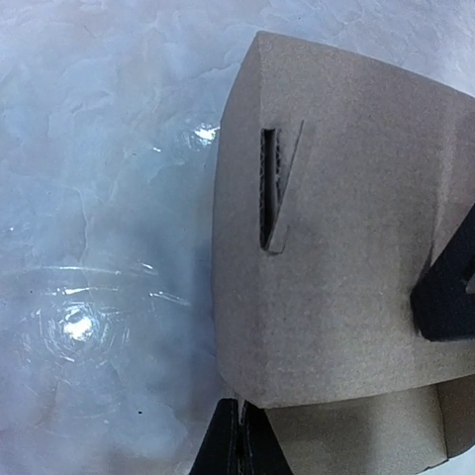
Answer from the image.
> Estimate the vertical offset, in the gripper's frame, from the end-effector axis to the paper box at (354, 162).
a: up by 0.066 m
b: down by 0.066 m
a
> Is it a move to the right to line the TCP up with the paper box?
a: Yes
b: No
a
> The paper box: how far in front of the fingers, along the direction the hand points?
a: 0.012 m
b: 0.025 m
b
